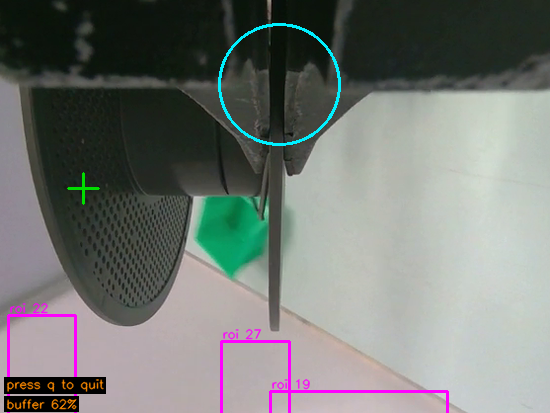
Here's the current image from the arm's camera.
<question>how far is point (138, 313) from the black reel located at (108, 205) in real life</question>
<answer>About 2.1 in.</answer>
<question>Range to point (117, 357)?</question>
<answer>About 32.3 in.</answer>
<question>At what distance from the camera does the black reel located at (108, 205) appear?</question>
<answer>About 5.8 in.</answer>
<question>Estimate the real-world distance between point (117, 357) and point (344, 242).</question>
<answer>About 19.7 in.</answer>
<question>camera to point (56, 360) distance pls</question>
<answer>About 32.6 in.</answer>
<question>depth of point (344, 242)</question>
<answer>About 27.0 in.</answer>
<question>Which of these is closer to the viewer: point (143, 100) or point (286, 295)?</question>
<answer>Point (143, 100).</answer>
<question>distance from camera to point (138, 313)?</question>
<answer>About 6.9 in.</answer>
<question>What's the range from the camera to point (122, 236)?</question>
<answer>About 6.3 in.</answer>
